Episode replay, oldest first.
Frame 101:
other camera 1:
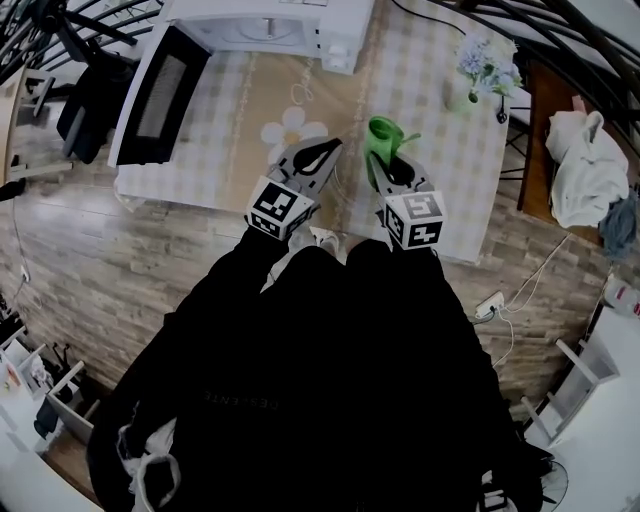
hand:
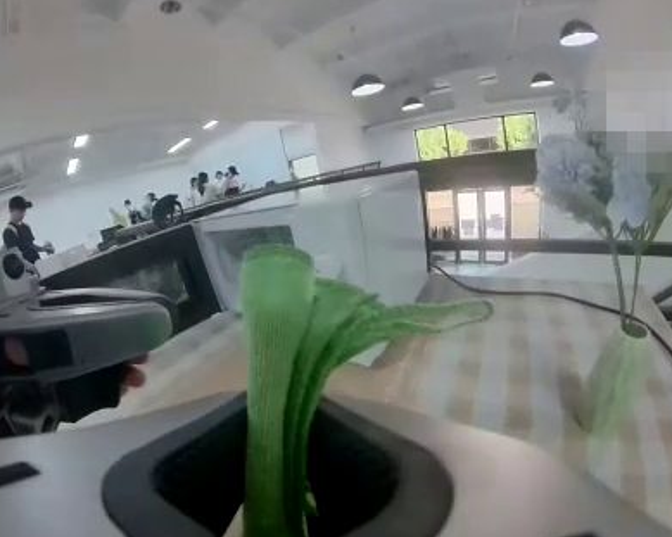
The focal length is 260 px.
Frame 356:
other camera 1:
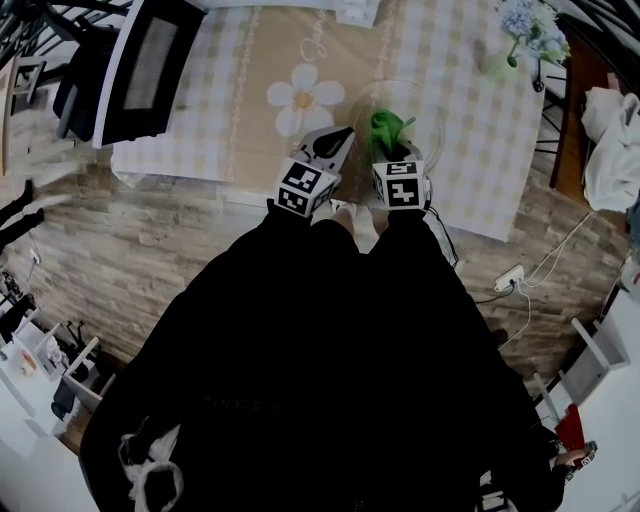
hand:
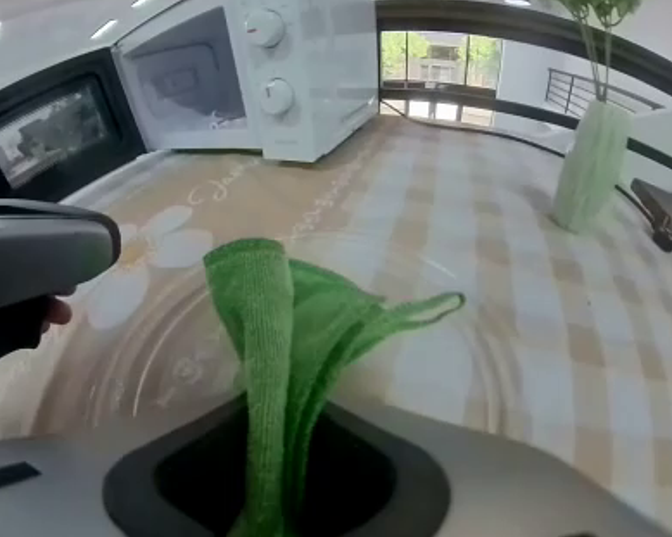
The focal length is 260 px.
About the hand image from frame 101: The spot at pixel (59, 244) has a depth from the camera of 8.3 feet.
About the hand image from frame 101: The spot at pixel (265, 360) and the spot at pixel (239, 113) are 13.2 feet apart.
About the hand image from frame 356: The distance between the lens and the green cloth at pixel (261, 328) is 0.3 feet.
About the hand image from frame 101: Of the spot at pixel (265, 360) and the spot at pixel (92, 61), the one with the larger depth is the spot at pixel (92, 61).
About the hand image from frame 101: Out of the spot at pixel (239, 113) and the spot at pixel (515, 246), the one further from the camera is the spot at pixel (239, 113).
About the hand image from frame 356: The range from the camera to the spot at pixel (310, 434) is 0.3 feet.
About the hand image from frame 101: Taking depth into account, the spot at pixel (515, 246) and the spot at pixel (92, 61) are 11.7 feet apart.
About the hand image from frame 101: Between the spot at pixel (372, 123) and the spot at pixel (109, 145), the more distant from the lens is the spot at pixel (372, 123).
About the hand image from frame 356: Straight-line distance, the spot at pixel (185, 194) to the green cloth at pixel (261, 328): 1.0 feet.
